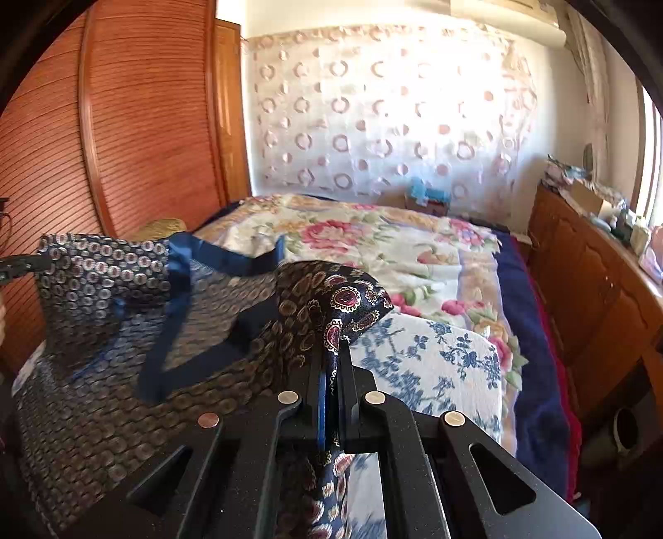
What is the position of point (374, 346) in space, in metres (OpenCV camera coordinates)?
(0.047, 0.066, 0.264)

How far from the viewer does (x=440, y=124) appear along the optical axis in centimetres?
138.7

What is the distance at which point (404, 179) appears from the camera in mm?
1675

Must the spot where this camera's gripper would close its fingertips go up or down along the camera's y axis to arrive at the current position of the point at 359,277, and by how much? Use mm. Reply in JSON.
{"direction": "up", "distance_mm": 40}

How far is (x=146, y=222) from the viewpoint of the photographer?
2.780 ft

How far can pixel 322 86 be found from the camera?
57.10 inches

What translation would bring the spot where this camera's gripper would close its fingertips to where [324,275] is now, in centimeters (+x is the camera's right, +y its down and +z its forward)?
(-0.4, -4.1, 2.3)

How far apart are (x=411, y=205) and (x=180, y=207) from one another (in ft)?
4.818

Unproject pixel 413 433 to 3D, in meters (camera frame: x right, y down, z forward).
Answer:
(0.024, 0.043, 0.063)

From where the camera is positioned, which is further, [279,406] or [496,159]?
[496,159]

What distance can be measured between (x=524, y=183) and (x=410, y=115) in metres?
0.958

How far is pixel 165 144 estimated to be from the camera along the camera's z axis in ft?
2.722

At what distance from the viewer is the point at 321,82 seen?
1.435 meters

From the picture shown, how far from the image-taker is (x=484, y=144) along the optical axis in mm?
1353

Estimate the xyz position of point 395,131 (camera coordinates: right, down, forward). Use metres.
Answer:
(0.455, -1.041, 1.513)

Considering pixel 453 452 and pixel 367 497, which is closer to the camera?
pixel 453 452

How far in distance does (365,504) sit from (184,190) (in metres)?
1.282

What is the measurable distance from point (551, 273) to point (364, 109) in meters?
1.579

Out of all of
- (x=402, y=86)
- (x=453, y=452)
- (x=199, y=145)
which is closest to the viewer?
(x=453, y=452)

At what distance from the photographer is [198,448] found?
57mm

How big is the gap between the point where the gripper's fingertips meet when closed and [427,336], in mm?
182

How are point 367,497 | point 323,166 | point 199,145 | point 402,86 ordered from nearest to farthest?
point 367,497 < point 199,145 < point 402,86 < point 323,166

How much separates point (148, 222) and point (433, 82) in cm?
185.2

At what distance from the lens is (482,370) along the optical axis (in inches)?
8.74

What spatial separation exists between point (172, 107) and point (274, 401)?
126.8cm

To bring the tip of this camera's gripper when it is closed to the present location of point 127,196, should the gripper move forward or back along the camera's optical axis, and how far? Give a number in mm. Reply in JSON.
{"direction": "forward", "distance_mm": 592}

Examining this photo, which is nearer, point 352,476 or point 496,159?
point 352,476
